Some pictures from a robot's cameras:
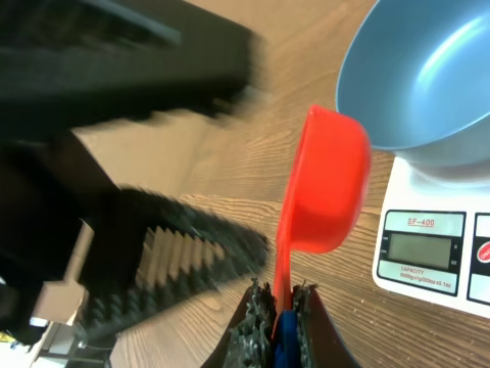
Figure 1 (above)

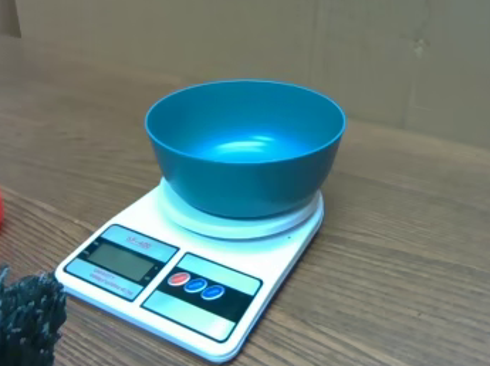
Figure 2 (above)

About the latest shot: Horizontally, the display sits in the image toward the left.
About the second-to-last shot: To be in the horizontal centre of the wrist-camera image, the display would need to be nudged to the left.
